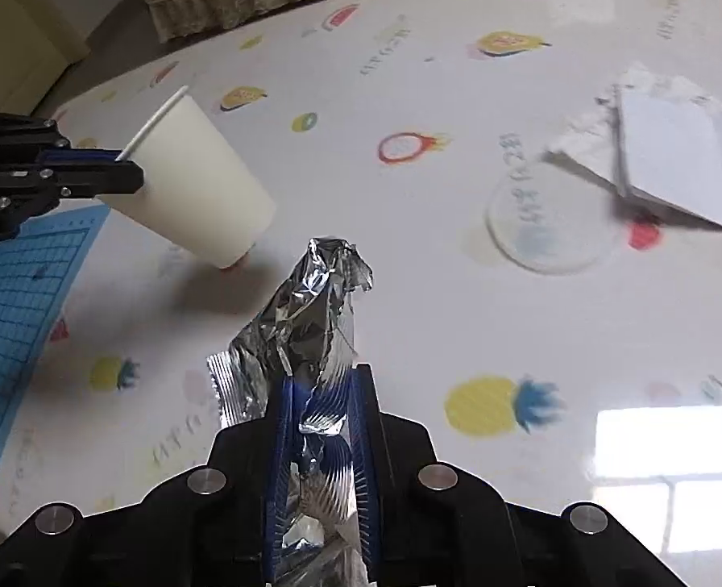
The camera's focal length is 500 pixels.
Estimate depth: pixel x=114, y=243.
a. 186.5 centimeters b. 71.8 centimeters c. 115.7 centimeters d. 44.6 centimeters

d. 44.6 centimeters

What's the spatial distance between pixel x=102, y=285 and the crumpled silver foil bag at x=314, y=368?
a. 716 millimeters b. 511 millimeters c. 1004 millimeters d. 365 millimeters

d. 365 millimeters

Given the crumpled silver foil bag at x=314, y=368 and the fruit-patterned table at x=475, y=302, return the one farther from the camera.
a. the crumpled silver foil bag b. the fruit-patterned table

b. the fruit-patterned table

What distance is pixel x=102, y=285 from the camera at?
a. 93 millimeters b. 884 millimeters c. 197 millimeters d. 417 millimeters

d. 417 millimeters

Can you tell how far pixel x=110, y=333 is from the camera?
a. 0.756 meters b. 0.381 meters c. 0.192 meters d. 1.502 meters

b. 0.381 meters

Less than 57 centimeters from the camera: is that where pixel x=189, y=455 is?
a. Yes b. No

a. Yes

